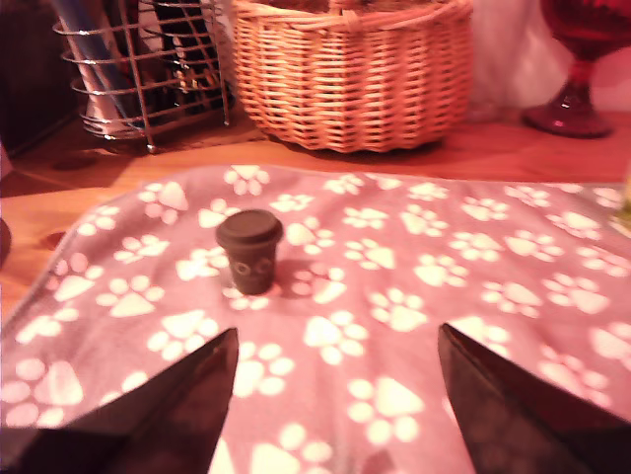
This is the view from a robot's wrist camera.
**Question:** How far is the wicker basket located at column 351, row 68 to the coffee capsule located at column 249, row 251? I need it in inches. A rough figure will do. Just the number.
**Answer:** 8

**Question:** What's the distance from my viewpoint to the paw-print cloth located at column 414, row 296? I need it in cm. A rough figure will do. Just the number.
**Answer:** 25

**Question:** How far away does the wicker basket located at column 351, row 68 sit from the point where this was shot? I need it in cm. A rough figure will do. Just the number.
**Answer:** 35

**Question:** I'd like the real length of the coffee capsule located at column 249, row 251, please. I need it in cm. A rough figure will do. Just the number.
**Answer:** 5

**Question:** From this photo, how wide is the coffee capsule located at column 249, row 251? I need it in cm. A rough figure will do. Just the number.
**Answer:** 3

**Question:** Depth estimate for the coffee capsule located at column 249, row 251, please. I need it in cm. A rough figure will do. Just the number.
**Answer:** 23

